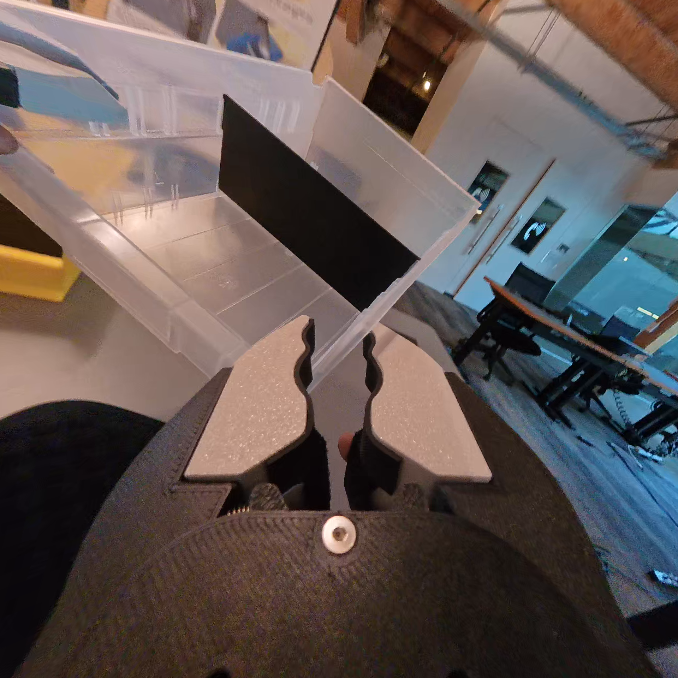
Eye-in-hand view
[request] The spot at (606, 243) and the spot at (550, 411): which is further from the camera?
[reply] spot at (606, 243)
[request] So how far away from us is the spot at (182, 96) in this picture (centimeters)? No need to be exact. Digits only.
[reply] 19
[request] Which would the camera see as farther away: the spot at (669, 125) or the spot at (632, 467)?
[reply] spot at (669, 125)
[request] Quick one: the spot at (184, 225) or the spot at (81, 283), which is farther out from the camera?
[reply] spot at (81, 283)
[request] The spot at (632, 467) and the spot at (606, 243): distance (centimeters)? No need to be exact. Digits only.
[reply] 352
